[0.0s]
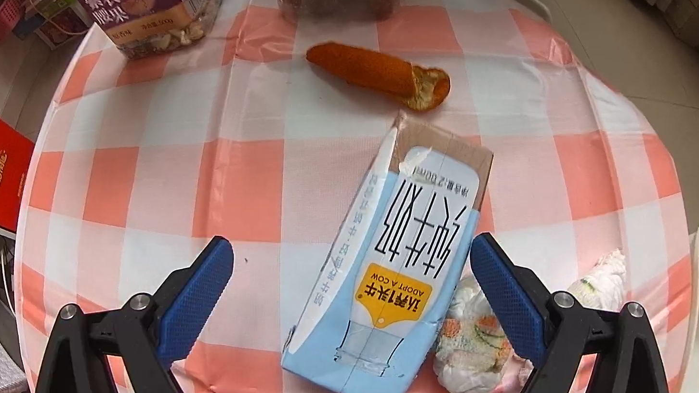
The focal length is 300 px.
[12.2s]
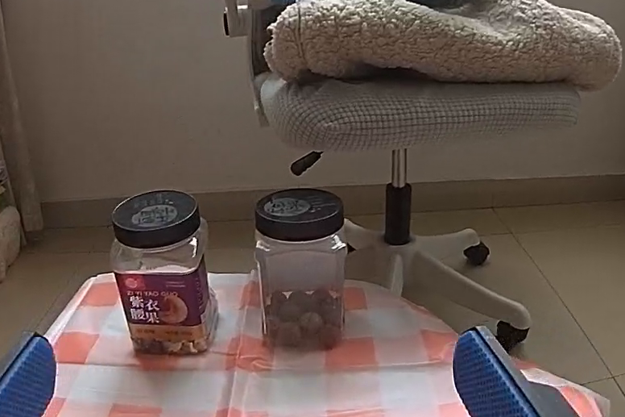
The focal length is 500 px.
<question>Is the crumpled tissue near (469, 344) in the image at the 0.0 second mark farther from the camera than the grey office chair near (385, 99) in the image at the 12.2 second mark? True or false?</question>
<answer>false</answer>
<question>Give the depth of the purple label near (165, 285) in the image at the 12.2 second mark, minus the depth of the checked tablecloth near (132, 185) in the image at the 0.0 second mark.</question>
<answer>34.8 centimetres</answer>
